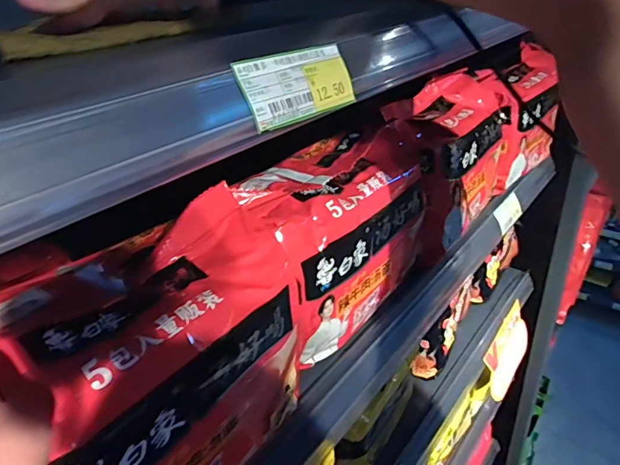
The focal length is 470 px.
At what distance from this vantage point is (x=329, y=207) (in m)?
0.383

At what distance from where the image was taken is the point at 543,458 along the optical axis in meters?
1.763

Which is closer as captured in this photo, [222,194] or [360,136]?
[222,194]

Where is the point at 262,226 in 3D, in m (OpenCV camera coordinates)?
(-0.034, -0.004, 0.342)

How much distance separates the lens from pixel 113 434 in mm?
235

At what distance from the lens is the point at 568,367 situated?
5.540 feet

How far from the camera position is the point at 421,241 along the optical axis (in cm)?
51.8

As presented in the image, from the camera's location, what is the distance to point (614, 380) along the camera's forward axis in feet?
5.381

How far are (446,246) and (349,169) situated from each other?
0.555ft

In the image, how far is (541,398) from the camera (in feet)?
4.444

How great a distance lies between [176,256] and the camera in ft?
1.034

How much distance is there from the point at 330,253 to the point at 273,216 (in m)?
0.056

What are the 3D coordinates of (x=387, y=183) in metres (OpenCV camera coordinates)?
(0.070, -0.044, 0.417)

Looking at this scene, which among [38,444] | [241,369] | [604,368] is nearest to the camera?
[38,444]

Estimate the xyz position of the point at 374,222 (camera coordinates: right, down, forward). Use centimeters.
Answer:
(5.7, -0.9, 40.7)

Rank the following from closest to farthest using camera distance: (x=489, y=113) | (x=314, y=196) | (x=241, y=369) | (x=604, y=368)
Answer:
(x=241, y=369) < (x=314, y=196) < (x=489, y=113) < (x=604, y=368)

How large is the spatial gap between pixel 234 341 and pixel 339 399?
0.173m

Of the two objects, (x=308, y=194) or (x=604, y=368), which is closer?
(x=308, y=194)

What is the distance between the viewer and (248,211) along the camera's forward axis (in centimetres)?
35.1

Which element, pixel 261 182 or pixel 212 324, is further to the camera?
pixel 261 182

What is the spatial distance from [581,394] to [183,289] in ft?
6.149

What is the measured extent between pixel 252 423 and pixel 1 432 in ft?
0.684

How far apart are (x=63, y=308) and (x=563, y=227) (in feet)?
2.838
